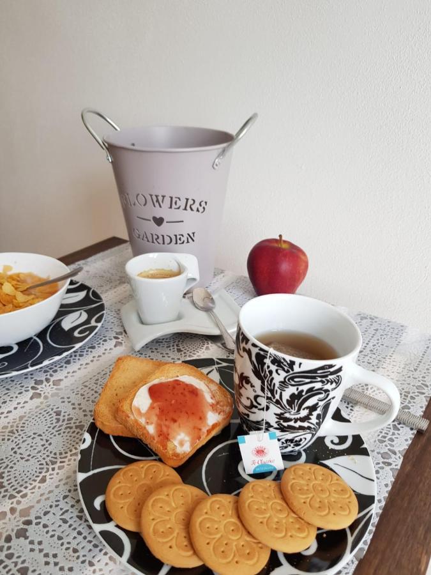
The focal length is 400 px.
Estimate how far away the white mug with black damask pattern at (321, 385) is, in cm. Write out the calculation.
Opposite edges: (234, 390), (398, 390)
Real span across the view ≈ 15.3 cm
Apparent span = 398 - 234 = 164 px
Depth = focal length * real span / apparent span = 400 * 15.3 / 164 = 37.3 cm
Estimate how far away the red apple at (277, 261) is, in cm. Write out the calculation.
Opposite edges: (246, 265), (308, 265)
Real span across the view ≈ 11.2 cm
Apparent span = 308 - 246 = 62 px
Depth = focal length * real span / apparent span = 400 * 11.2 / 62 = 72.3 cm
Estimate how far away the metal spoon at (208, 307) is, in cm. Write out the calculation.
Opposite edges: (198, 287), (230, 351)
Real span across the view ≈ 11.7 cm
Apparent span = sqrt((230 - 198)^2 + (351 - 287)^2) = 72 px
Depth = focal length * real span / apparent span = 400 * 11.7 / 72 = 65.0 cm
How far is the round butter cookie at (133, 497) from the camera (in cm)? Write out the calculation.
Opposite edges: (162, 463), (112, 520)
Real span across the view ≈ 6.4 cm
Apparent span = sqrt((162 - 112)^2 + (520 - 463)^2) = 76 px
Depth = focal length * real span / apparent span = 400 * 6.4 / 76 = 33.7 cm
